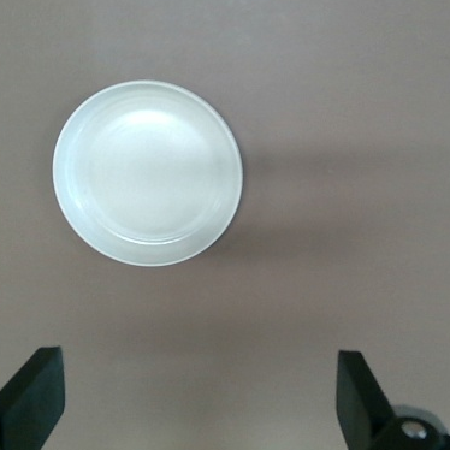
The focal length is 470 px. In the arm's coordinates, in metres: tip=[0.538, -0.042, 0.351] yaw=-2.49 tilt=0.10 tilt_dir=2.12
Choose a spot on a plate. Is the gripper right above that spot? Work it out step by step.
Plate: pixel (148, 165)
Spot straight below the gripper: (224, 179)
Gap right in the picture ~ -0.082 m
Gap up in the picture ~ 0.015 m
Picture right, in the arm's axes = (cos(yaw), sin(yaw)) = (cos(-2.49), sin(-2.49)) = (-0.795, -0.606)
Picture up, in the arm's axes = (-sin(yaw), cos(yaw)) = (0.606, -0.795)
Move = gap right * picture right + gap up * picture up = -0.082 * (-0.795, -0.606) + 0.015 * (0.606, -0.795) = (0.074, 0.038) m
Target = tip + move = (0.538, -0.042) + (0.074, 0.038) = (0.612, -0.004) m
Distance to move = sqrt(0.074**2 + 0.038**2) = 0.083 m
Lined up (within 0.02 m)? 0.083 >= 0.02, so no
